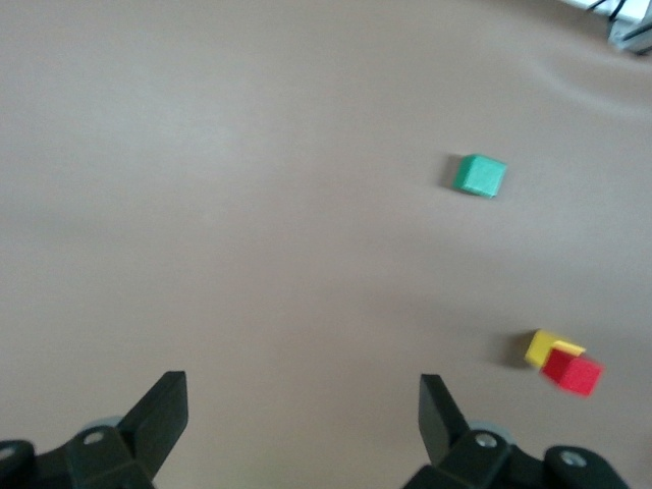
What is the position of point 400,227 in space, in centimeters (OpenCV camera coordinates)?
(11.1, -3.3, 61.4)

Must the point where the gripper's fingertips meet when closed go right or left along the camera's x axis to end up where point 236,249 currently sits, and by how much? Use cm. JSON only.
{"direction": "left", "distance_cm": 13.3}

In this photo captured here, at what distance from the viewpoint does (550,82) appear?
583 mm

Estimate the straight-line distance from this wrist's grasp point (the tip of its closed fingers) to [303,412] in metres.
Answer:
0.540

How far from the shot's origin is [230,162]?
1.946 ft

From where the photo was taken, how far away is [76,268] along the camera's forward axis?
615 mm

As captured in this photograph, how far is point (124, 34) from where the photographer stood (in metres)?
0.561

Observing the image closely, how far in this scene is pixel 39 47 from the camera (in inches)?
22.13

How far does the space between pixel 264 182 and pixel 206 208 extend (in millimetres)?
98

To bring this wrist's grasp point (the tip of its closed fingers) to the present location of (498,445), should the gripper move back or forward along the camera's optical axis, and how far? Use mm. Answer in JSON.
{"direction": "back", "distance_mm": 62}

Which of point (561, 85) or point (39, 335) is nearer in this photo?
point (561, 85)

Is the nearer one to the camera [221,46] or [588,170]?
[221,46]

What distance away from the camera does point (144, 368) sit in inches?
25.30

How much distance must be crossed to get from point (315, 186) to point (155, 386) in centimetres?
48.8

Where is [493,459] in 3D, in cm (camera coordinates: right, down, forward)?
(4.1, 5.3, 9.8)

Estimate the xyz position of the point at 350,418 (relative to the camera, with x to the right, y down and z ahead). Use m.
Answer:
(0.037, 0.285, 0.663)

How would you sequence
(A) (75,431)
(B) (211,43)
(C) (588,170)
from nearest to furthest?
(B) (211,43) < (C) (588,170) < (A) (75,431)

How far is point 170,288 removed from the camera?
622 mm

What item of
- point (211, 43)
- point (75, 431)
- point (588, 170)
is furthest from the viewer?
point (75, 431)

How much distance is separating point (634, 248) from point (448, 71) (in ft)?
1.341

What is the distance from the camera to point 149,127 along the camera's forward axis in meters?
0.583

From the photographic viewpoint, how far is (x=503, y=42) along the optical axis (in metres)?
0.572

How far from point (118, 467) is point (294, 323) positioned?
0.548 m

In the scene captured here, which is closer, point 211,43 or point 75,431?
point 211,43

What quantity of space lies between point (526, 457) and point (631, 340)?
2.339 ft

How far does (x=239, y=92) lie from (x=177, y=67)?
0.313ft

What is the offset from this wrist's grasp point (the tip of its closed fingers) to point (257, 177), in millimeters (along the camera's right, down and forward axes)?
(-98, -170, 433)
